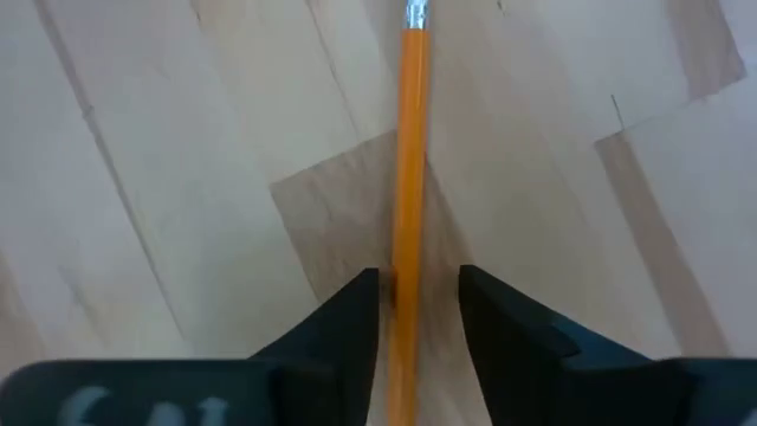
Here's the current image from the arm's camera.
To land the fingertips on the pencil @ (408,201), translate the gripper 0.3 centimeters left, 2.5 centimeters up and 0.2 centimeters back.
